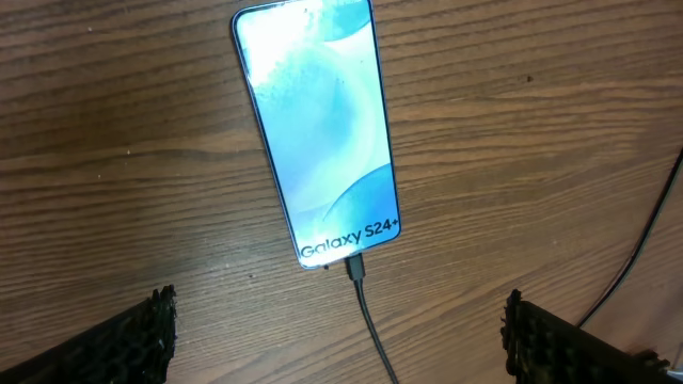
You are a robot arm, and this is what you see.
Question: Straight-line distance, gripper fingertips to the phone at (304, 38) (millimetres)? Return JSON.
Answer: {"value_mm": 145}

